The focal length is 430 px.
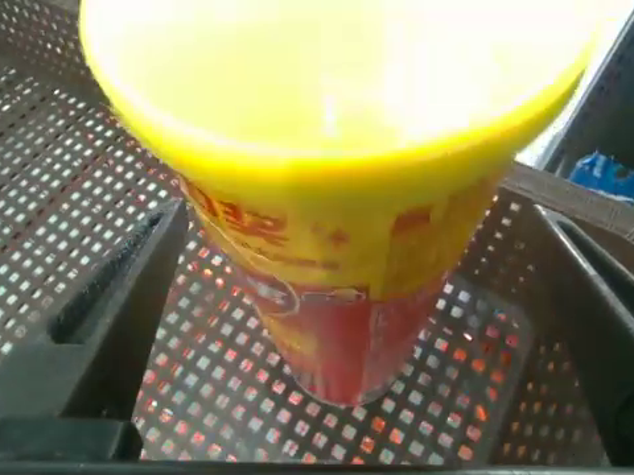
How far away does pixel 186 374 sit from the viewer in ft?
0.819

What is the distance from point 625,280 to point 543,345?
0.158 metres

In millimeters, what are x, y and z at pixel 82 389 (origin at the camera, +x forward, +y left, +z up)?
(71, 39, -25)

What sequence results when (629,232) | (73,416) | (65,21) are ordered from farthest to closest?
(65,21), (629,232), (73,416)

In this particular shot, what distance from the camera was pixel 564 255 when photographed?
0.342 feet

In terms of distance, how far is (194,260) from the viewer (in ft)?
0.910

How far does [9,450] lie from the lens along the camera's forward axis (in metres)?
0.061

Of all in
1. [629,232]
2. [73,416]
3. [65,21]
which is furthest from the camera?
[65,21]

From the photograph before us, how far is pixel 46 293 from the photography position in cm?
27.8

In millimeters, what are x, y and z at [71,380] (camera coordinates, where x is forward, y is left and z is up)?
(71, 40, -24)

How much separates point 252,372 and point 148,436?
65 mm

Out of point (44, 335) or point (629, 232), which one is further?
point (629, 232)

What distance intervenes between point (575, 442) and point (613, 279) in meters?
0.108

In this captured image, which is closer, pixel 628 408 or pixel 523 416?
pixel 628 408

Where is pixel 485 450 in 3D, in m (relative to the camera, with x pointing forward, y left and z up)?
(0.222, -0.088, -0.112)

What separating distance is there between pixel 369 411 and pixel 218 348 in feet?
0.308

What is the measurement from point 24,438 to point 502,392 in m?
0.231

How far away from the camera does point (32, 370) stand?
2.83 inches

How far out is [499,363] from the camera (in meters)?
0.240

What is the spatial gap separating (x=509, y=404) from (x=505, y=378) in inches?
0.55

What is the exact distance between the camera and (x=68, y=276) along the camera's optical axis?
282 millimetres

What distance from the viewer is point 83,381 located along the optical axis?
0.236 ft

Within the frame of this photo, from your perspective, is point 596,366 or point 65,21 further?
point 65,21
